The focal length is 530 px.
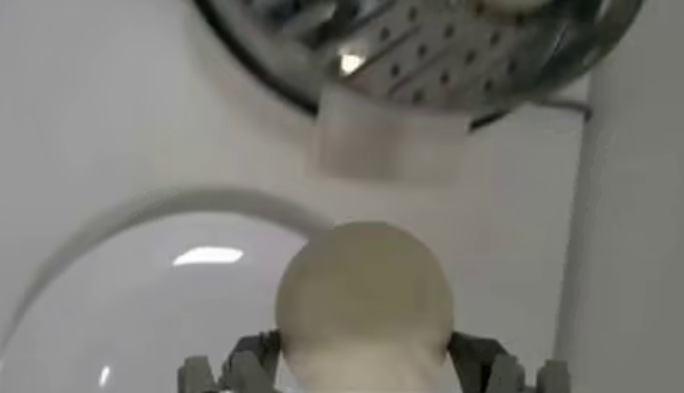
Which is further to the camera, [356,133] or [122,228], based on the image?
[356,133]

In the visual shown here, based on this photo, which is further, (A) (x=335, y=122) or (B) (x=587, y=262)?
(B) (x=587, y=262)

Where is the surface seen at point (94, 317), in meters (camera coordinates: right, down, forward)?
(-0.186, 0.091, 0.392)

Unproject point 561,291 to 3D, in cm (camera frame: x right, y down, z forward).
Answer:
(21.1, 9.2, 50.4)

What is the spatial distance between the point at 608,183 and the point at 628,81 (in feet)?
0.334

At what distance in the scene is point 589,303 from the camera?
1.660 feet

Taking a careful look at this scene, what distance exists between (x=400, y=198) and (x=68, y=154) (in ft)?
0.887

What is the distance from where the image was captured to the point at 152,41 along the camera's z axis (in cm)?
42.6

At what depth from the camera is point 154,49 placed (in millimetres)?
426

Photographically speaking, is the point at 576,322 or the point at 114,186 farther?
the point at 576,322

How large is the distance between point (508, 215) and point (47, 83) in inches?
15.89

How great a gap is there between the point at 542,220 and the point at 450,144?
0.117m

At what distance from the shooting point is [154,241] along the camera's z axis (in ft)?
1.325

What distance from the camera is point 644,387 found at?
446 mm

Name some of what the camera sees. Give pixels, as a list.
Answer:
- steamed baozi (364, 308)

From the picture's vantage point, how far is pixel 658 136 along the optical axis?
481 millimetres

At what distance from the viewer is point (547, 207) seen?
504 mm

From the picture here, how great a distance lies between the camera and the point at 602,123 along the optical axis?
0.527m
